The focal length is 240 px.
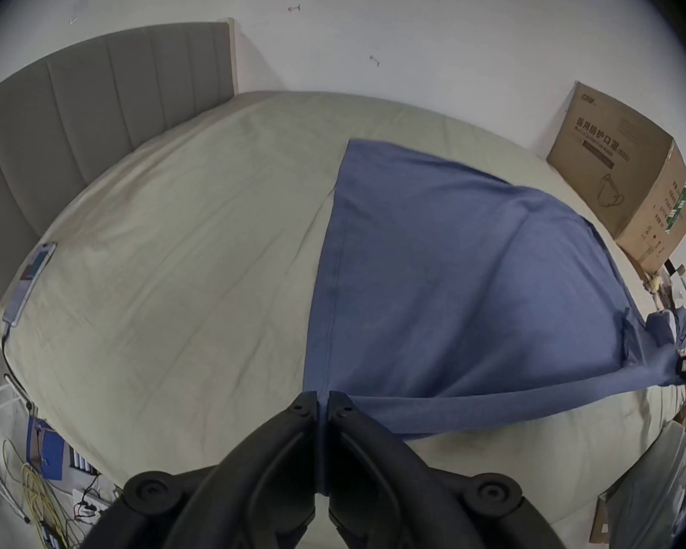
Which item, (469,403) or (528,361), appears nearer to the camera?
(469,403)

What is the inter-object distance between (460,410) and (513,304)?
0.144 meters

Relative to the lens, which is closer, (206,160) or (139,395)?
(139,395)

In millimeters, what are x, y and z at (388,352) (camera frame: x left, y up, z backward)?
(-33, -54, -163)

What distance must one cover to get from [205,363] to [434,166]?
16.64 inches

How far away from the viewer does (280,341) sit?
16.3 cm

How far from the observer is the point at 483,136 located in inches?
27.77

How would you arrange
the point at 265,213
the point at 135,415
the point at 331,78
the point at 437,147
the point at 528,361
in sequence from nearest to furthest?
the point at 135,415 → the point at 528,361 → the point at 265,213 → the point at 437,147 → the point at 331,78

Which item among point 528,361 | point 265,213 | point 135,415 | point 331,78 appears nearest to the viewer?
point 135,415

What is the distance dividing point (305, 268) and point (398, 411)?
137 millimetres

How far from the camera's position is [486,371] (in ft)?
0.508

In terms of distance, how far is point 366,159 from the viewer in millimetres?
355

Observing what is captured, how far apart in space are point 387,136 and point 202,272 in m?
0.456

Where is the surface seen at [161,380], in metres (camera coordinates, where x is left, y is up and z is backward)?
(0.128, -0.074, -0.127)

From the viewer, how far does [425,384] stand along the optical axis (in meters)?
0.148

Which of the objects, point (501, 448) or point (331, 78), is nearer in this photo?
point (501, 448)

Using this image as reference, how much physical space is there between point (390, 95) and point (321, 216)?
921 mm

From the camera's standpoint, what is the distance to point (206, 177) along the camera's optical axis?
0.296 metres

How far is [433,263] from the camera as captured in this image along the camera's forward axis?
9.01 inches

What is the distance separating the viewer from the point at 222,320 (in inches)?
6.52

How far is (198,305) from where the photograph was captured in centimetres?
17.1

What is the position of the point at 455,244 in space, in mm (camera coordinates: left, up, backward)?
(-127, 35, -253)

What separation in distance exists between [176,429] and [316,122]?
590mm
